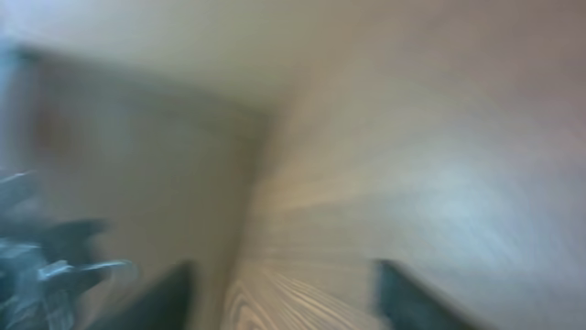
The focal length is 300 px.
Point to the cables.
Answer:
(37,262)

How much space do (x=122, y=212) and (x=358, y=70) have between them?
0.76 metres

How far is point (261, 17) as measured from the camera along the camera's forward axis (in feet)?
2.09

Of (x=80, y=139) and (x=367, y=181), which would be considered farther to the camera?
(x=80, y=139)

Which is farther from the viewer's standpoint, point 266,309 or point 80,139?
point 80,139

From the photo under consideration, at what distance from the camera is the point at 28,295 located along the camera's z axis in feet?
0.70

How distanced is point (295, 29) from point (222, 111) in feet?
1.40

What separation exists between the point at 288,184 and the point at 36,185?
27.99 inches

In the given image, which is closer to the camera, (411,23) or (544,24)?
(544,24)

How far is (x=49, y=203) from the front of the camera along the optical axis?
0.80m

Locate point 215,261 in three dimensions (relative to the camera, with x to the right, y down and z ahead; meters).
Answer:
(-0.223, 0.292, 0.888)

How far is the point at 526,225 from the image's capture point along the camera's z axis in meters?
0.18

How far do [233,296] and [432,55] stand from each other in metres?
0.74

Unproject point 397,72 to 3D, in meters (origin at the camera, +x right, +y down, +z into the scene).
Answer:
(0.126, -0.106, 0.345)

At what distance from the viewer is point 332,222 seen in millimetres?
399

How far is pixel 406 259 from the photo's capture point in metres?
0.26

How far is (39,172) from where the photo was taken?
80.2cm

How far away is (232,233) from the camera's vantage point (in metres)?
0.92
